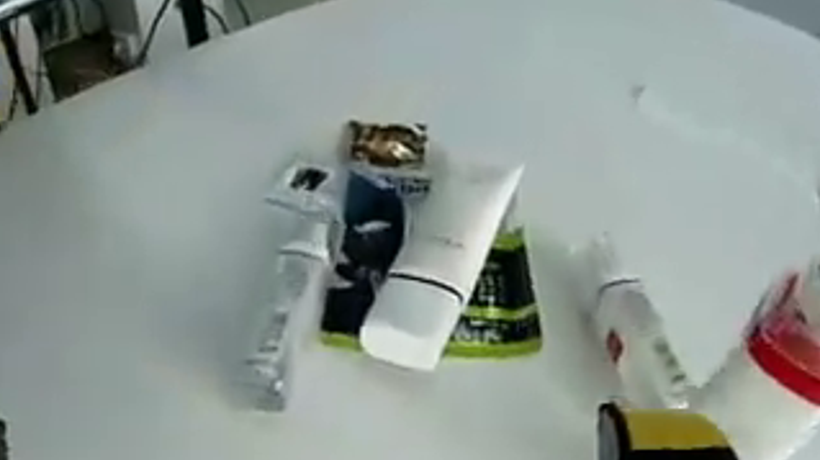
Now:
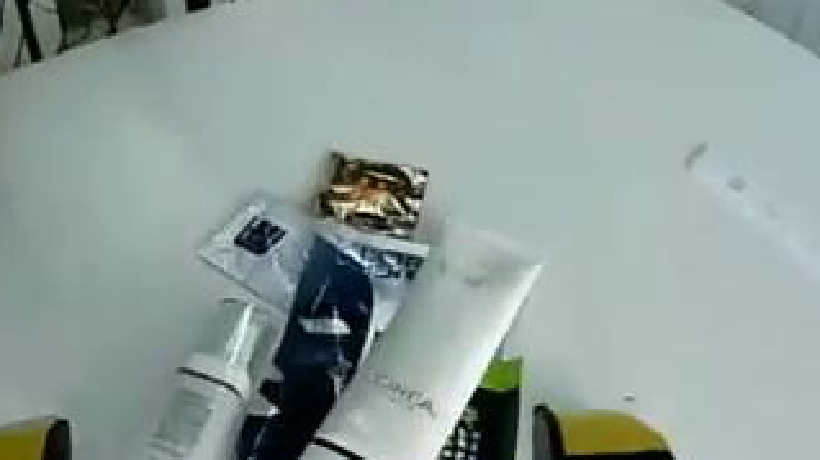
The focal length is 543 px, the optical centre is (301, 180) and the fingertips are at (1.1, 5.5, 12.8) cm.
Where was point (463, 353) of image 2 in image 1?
[477, 218]
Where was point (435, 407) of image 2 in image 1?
[465, 246]
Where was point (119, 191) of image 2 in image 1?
[184, 169]
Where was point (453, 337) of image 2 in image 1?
[468, 210]
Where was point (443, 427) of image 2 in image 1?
[474, 261]
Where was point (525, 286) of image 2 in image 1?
[514, 179]
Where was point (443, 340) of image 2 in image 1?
[461, 211]
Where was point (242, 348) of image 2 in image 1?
[320, 234]
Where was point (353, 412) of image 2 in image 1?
[408, 257]
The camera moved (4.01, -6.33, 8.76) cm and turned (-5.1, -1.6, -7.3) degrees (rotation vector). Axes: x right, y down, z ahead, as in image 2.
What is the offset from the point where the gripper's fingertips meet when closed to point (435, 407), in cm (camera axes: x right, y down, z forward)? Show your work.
In image 1: (465, 246)
Lens distortion: too large to triangulate
Depth by eye ≈ 18.7 cm
Right of the camera ≈ 5.0 cm
Down from the camera ≈ 8.6 cm
Offset = (right, down, depth) − fingertips = (5.0, 8.6, 18.7) − (1.1, 5.5, 12.8) = (3.9, 3.1, 5.9) cm
Between the fingers? no
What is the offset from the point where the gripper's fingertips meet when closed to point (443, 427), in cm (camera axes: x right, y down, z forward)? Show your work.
In image 1: (474, 261)
Lens distortion: too large to triangulate
Depth by eye ≈ 18.4 cm
Right of the camera ≈ 5.3 cm
Down from the camera ≈ 9.3 cm
Offset = (right, down, depth) − fingertips = (5.3, 9.3, 18.4) − (1.1, 5.5, 12.8) = (4.2, 3.8, 5.6) cm
Between the fingers? no
